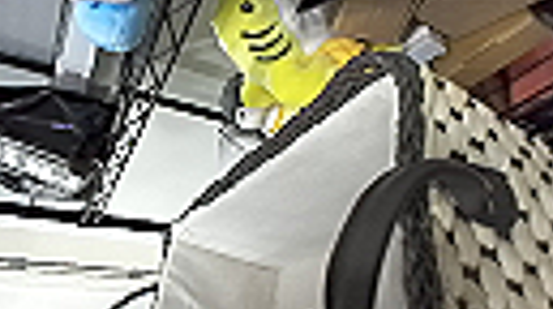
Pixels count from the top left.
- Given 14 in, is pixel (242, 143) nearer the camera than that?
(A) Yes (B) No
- B
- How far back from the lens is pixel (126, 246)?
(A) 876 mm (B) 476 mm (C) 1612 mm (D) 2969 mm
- D
